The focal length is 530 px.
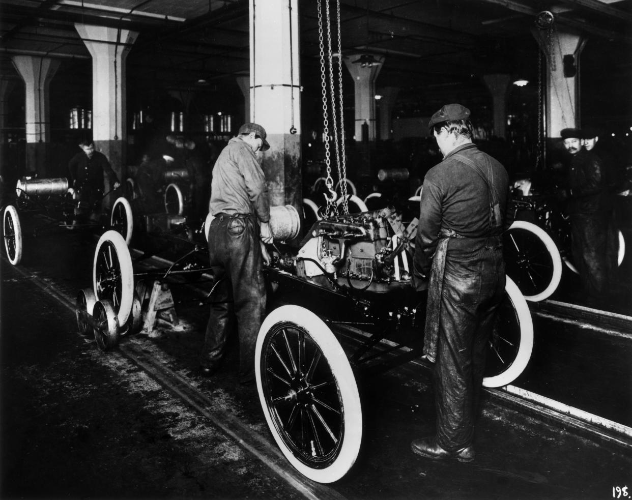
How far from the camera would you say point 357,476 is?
2.68 meters

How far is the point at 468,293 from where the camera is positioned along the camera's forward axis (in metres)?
2.59

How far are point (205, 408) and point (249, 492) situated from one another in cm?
98

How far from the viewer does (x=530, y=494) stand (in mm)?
2523

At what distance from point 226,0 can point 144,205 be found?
425 centimetres

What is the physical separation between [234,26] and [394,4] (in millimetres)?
4045

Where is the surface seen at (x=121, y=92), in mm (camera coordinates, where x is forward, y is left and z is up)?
(12180, 4466, 3607)

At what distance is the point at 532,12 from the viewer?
33.6ft

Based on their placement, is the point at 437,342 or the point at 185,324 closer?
the point at 437,342

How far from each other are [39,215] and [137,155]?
3.70 meters

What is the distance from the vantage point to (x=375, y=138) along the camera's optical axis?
1677 centimetres

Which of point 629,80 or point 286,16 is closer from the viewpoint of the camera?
point 286,16

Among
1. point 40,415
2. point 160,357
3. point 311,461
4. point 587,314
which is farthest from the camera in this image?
point 587,314

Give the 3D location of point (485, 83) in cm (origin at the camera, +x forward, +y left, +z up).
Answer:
(1888, -602, 593)

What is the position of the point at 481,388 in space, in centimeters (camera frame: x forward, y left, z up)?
(324, -101, -85)

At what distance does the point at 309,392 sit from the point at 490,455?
107cm

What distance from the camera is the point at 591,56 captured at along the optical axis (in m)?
16.2

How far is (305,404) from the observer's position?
2666mm

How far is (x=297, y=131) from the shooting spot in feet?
20.5

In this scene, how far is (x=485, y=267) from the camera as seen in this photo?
262 cm

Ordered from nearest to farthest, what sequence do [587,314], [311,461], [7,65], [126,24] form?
1. [311,461]
2. [587,314]
3. [126,24]
4. [7,65]

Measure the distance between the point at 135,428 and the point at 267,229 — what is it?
1.60 meters
